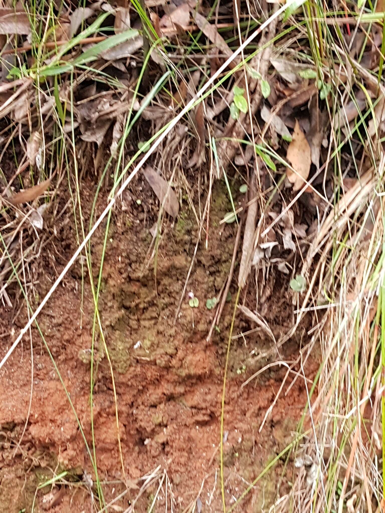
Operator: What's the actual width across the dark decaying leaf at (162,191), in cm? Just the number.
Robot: 1.6
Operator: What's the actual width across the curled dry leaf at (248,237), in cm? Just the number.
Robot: 1.1
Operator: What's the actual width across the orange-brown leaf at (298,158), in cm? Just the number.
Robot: 2.5
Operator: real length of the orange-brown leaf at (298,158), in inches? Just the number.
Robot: 2.8
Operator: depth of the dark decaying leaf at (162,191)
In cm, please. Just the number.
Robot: 53.3
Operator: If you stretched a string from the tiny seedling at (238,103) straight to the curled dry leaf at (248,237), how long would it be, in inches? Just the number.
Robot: 5.2
